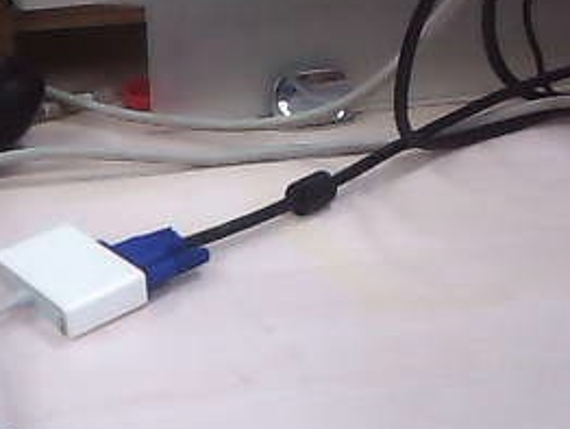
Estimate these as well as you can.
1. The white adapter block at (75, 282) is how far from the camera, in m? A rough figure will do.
0.39
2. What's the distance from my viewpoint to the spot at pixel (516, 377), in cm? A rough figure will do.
36
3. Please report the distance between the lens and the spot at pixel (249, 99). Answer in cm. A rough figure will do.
56
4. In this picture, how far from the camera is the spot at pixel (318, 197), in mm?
470
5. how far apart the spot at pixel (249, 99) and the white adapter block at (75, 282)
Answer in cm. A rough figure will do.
21
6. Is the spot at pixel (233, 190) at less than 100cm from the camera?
yes
